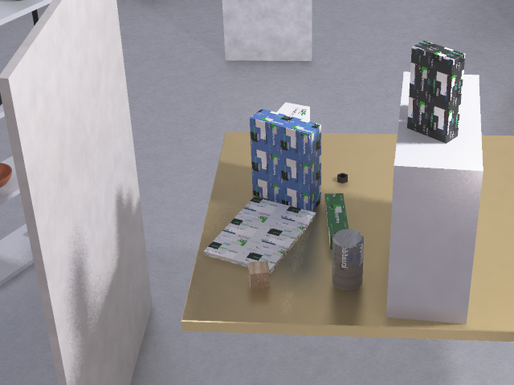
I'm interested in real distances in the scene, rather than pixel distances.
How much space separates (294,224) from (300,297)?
0.259 m

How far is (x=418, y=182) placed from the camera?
1.807 meters

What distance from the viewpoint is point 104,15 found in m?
2.384

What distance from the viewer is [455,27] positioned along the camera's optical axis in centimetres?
480.6

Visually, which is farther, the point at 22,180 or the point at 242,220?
the point at 242,220

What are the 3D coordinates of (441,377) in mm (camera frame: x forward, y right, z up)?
(2741, 524, -526)

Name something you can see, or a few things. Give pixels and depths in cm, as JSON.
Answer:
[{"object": "can", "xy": [348, 260], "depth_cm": 202.2}, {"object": "book", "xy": [260, 233], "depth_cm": 224.3}]

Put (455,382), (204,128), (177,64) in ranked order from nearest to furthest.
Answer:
1. (455,382)
2. (204,128)
3. (177,64)

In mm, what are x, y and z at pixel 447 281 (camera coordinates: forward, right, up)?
(1919, 380, -178)

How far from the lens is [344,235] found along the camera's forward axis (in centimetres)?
203.5

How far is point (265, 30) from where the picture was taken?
14.641 ft

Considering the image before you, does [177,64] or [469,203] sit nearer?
[469,203]

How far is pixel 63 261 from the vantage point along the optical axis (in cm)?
208.3

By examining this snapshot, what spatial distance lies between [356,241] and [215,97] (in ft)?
7.638

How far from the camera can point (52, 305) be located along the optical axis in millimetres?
2009

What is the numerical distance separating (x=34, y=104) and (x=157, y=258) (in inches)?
57.28

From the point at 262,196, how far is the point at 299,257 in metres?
0.264

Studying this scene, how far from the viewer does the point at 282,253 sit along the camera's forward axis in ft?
7.143
